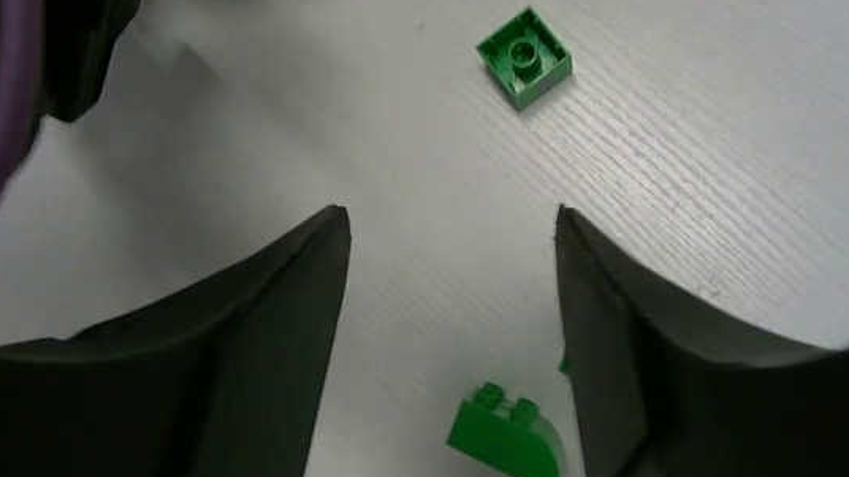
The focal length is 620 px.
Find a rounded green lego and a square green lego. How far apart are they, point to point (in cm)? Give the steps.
Rounded green lego: pixel (509, 438), depth ≈ 24.2 cm
Square green lego: pixel (525, 56), depth ≈ 29.5 cm
Offset in the image plane ≈ 15.8 cm
Depth offset = 29.5 − 24.2 = 5.3 cm
Straight-line distance = √(offset in the image plane² + depth offset²) = √(15.8² + 5.3²) = 16.7 cm
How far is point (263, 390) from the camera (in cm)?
9.2
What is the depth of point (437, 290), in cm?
29.0
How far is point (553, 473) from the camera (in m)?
0.24
